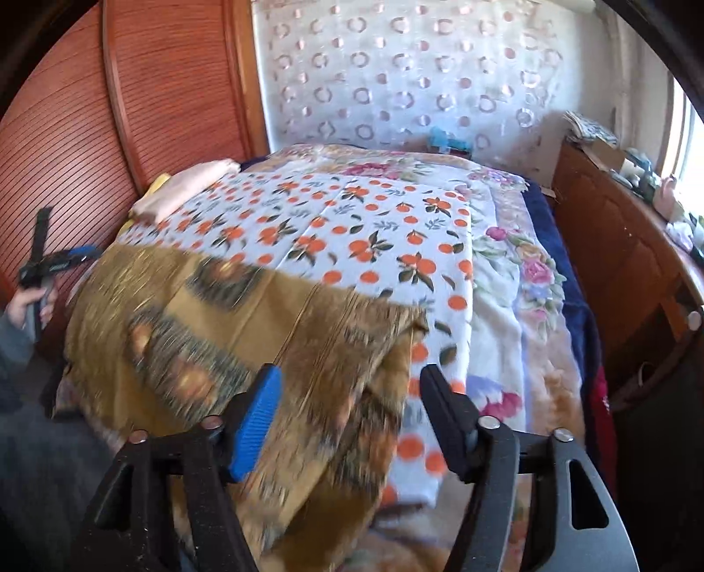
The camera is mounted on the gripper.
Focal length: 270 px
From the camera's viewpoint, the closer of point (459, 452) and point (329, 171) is point (459, 452).
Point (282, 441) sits 17.4 centimeters from the camera.
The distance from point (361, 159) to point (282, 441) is 135.0 centimeters.
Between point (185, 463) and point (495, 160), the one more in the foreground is point (185, 463).
